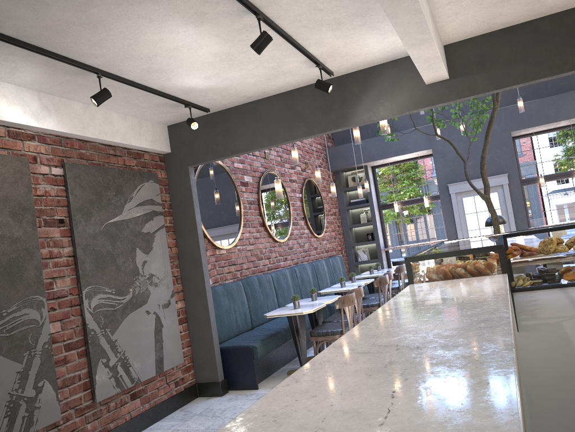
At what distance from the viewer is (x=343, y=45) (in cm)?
403

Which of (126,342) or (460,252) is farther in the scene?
(126,342)

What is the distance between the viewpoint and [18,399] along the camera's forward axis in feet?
11.5

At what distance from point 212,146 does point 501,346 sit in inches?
177

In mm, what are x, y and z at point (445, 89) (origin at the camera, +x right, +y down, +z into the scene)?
(1392, -1152, 4384)

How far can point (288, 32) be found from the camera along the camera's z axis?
11.9ft

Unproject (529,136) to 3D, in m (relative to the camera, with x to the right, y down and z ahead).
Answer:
(4.94, -1.71, 10.16)

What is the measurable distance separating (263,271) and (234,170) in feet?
5.06

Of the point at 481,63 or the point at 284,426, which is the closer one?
the point at 284,426

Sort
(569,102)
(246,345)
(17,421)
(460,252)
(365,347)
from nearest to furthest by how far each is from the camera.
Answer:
(365,347), (460,252), (17,421), (246,345), (569,102)

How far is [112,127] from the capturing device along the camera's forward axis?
4.74m

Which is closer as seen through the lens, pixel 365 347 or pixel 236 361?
pixel 365 347

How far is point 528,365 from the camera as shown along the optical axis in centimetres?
196

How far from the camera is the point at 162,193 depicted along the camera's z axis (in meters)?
5.46

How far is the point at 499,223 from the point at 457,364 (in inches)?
212

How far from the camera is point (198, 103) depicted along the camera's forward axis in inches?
194

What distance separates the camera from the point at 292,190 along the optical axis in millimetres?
8913

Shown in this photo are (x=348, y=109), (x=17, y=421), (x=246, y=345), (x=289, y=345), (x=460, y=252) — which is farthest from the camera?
(x=289, y=345)

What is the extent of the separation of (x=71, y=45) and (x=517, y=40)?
348 cm

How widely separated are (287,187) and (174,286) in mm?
3794

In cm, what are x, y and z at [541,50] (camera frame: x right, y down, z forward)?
(208, -140, 408)

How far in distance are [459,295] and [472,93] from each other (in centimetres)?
280

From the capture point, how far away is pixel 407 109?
14.8 feet
